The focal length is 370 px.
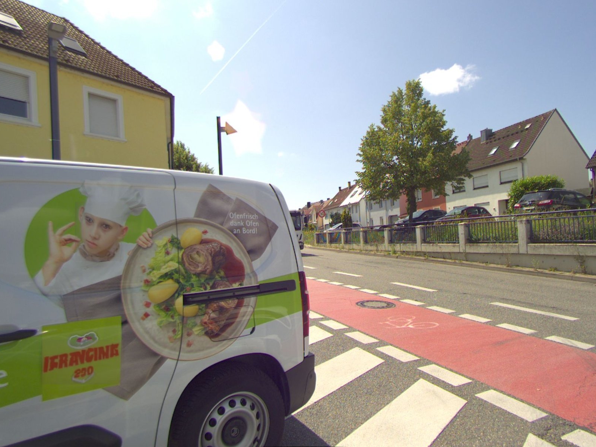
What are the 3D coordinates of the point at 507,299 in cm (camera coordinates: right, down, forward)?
(428, 148, 740)

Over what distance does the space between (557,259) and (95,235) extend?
1345cm

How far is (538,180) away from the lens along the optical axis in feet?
81.1

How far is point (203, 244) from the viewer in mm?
2080

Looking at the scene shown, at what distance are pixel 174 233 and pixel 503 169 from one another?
42.2 m

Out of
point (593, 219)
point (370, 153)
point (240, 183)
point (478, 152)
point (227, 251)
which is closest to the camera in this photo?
point (227, 251)

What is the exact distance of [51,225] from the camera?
1701 mm

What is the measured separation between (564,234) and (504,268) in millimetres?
2090

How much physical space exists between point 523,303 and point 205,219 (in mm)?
7112

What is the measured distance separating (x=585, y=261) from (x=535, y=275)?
1437 millimetres

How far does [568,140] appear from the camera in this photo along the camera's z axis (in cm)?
3801

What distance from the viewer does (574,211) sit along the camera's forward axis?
41.5 ft

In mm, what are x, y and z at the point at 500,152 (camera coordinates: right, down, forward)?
(21366, -7177, 38311)

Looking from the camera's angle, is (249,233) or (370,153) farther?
(370,153)

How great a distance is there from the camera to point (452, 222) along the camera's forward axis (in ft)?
52.2

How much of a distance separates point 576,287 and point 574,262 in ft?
8.77

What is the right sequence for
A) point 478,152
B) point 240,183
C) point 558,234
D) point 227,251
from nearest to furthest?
point 227,251, point 240,183, point 558,234, point 478,152

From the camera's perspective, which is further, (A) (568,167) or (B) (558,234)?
(A) (568,167)

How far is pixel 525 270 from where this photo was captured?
39.2 feet

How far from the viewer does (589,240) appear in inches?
418

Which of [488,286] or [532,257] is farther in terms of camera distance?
[532,257]

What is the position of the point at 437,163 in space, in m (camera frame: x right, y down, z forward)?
(7.52, -3.10, 19.71)

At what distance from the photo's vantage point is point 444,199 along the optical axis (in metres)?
46.4
